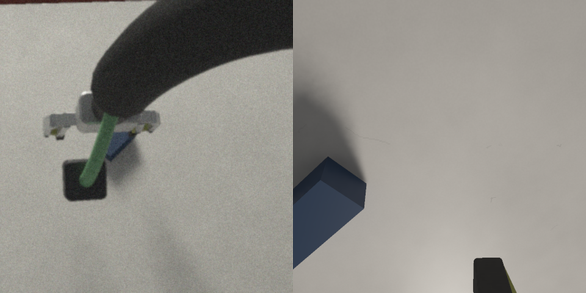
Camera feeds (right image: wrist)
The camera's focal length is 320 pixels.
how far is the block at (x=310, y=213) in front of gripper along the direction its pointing 0.032 meters.
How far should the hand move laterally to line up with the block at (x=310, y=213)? Left: 0.026 meters.
